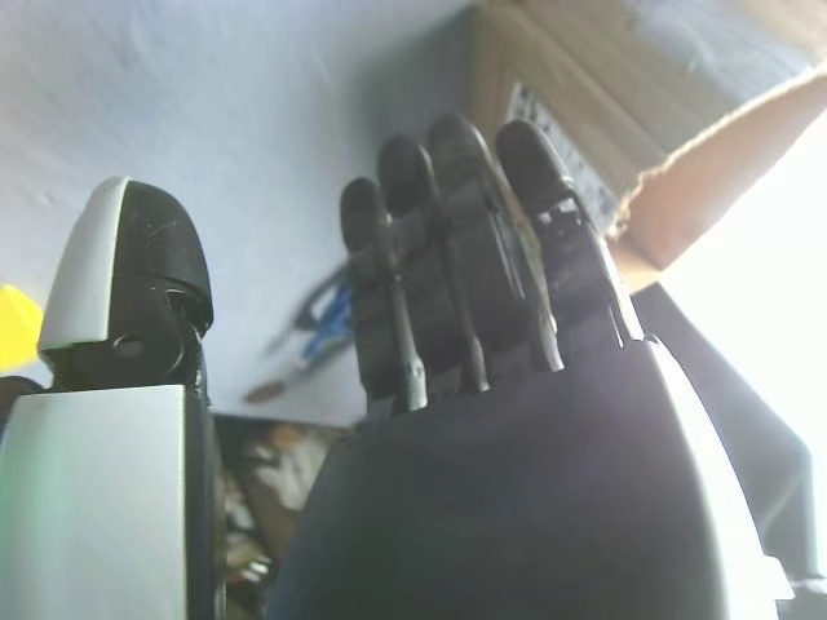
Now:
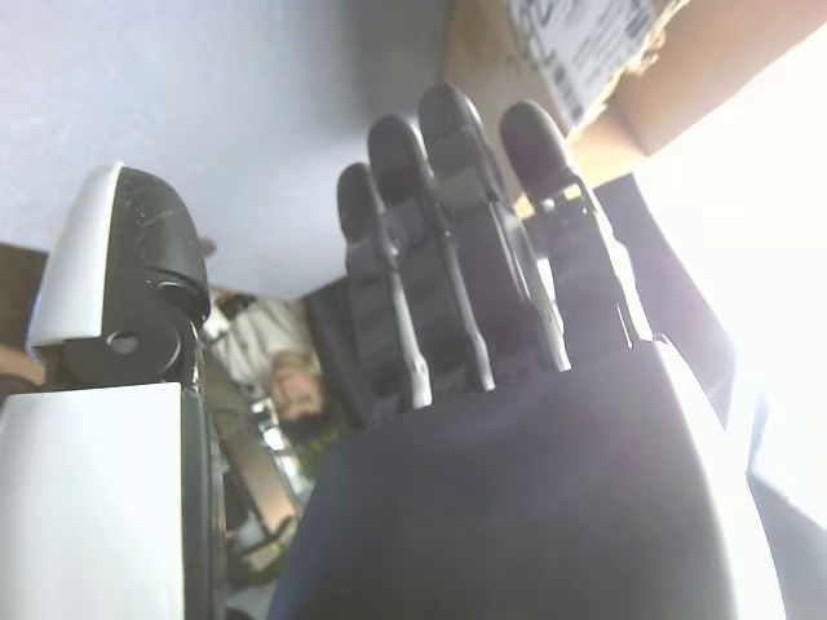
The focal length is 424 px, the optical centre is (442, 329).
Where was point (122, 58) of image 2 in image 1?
[227, 267]
